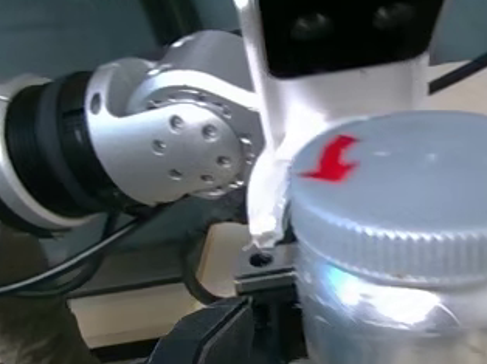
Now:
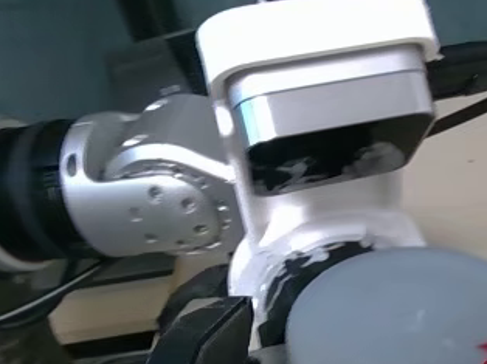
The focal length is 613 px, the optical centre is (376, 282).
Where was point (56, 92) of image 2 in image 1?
hidden
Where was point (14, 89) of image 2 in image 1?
hidden
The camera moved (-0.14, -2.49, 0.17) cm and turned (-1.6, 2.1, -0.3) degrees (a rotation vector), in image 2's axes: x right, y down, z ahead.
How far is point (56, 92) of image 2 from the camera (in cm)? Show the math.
Same point in image 1: hidden, so can't triangulate
Depth ≈ 102.6 cm
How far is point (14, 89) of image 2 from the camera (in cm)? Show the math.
Same point in image 1: hidden, so can't triangulate
Depth ≈ 102.0 cm
